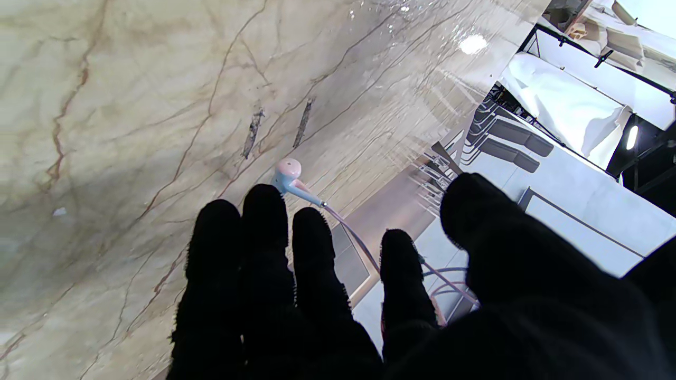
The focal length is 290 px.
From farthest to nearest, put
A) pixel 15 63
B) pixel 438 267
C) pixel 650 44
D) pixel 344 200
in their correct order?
1. pixel 650 44
2. pixel 438 267
3. pixel 344 200
4. pixel 15 63

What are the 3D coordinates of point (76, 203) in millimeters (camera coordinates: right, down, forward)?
(-133, 7, 145)

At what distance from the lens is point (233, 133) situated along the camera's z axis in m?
0.195

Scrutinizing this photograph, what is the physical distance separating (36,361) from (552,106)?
453.5cm

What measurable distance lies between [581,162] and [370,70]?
1.178 m

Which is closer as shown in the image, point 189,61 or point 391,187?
point 189,61

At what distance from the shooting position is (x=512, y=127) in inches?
43.03

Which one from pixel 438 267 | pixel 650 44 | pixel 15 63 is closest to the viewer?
pixel 15 63

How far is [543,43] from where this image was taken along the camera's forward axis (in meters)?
3.815

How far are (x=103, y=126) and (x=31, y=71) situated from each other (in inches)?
1.29

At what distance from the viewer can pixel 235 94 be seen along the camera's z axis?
17.5 centimetres

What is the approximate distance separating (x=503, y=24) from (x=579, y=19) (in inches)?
80.86

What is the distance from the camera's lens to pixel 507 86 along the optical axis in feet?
12.059

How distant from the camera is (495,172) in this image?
38.22 inches

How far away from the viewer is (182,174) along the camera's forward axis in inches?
7.31

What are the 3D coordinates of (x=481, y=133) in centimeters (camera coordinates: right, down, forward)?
(52.3, -20.5, 105.0)

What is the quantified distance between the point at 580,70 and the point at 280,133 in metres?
4.893

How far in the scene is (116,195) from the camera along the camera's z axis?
159 mm

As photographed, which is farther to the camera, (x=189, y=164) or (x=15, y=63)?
(x=189, y=164)

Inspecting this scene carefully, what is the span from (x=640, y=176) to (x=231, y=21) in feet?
18.755

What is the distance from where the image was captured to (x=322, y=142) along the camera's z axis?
29.9cm

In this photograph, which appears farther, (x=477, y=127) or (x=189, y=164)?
(x=477, y=127)

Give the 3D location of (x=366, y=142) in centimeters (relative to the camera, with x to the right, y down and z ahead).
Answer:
(3.9, -6.4, 39.4)
